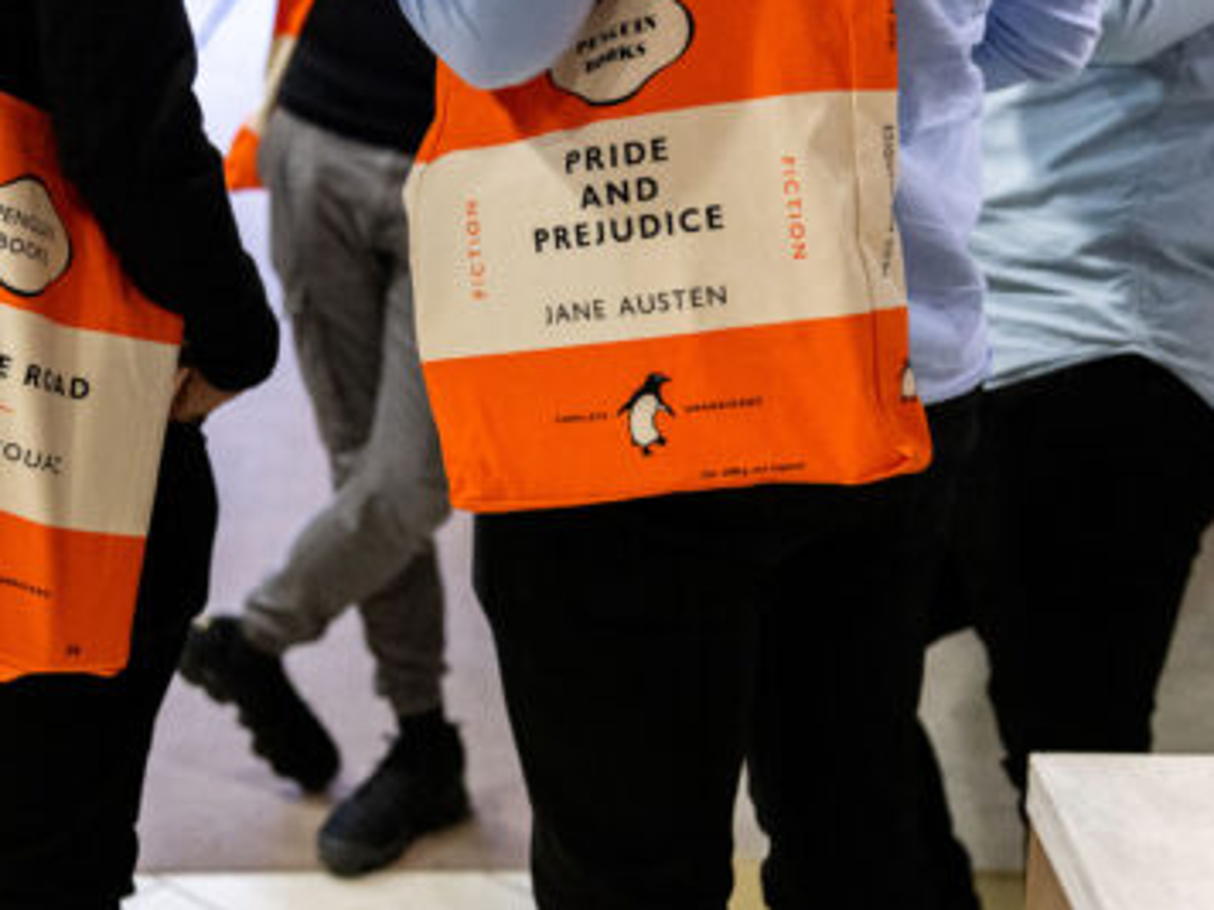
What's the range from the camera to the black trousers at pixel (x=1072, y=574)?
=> Approximately 3.955 meters.
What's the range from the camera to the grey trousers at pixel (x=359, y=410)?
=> Approximately 4.544 meters.
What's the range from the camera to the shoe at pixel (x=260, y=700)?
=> Approximately 4.805 meters.
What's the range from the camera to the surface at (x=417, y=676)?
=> Approximately 4.780 meters.
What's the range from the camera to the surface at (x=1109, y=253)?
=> Approximately 3.874 meters.
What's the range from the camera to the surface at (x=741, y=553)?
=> Approximately 3.157 meters.
